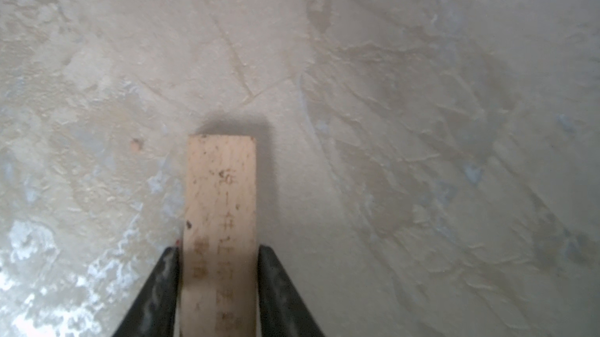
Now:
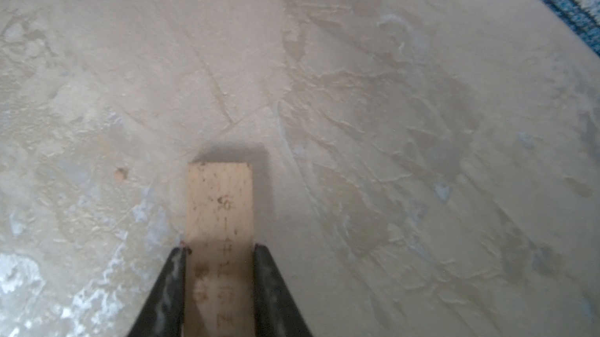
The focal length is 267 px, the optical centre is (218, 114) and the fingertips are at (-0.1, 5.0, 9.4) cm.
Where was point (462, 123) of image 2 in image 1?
[496, 102]
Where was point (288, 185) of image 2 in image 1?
[309, 162]
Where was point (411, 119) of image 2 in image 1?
[442, 97]
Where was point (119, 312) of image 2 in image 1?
[134, 283]
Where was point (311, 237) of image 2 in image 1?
[333, 215]
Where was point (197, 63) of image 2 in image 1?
[216, 32]
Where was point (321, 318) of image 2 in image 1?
[340, 297]
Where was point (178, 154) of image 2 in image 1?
[195, 127]
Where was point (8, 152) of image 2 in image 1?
[21, 119]
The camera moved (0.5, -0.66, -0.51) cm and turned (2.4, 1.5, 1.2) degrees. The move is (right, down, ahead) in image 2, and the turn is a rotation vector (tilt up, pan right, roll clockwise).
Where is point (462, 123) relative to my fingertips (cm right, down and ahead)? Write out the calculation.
In image 1: (496, 102)
Lens distortion: small, but non-square pixels can throw off triangulation
Depth ~ 13.0 cm
Right of the camera = (x - centre x) * depth / focal length = (462 - 218) * 13.0 / 267 = 11.9 cm
Down from the camera = (y - centre y) * depth / focal length = (123 - 114) * 13.0 / 267 = 0.4 cm
From the fingertips = (right, down, depth) - fingertips = (11.9, 0.4, 13.0) - (-0.1, 5.0, 9.4) = (12.0, -4.6, 3.6) cm
Would closing now pinch that exact spot? no
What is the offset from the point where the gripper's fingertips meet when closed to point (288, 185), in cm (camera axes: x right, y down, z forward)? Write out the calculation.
In image 1: (309, 162)
Lens distortion: small
With the camera's turn undone = (309, 162) rotated by (-2.4, -1.5, -1.2) degrees = (303, 171)
Shift in x = 303 - 288 = 15 px
Pixels from centre = 303 - 218 = 85 px
Depth = (focal length * move right - pixels from centre * move ahead) / shift = (267 * 0.5 - 85 * (-0.51)) / 15 = (133.5 - (-43.35)) / 15 = 176.85 / 15 = 11.8 cm
Right of the camera = (x - centre x) * depth / focal length = (288 - 218) * 11.8 / 267 = 3.1 cm
Down from the camera = (y - centre y) * depth / focal length = (185 - 114) * 11.8 / 267 = 3.1 cm
From the fingertips = (right, down, depth) - fingertips = (3.1, 3.1, 11.8) - (-0.1, 5.0, 9.4) = (3.2, -1.9, 2.4) cm
Would closing now pinch that exact spot? no
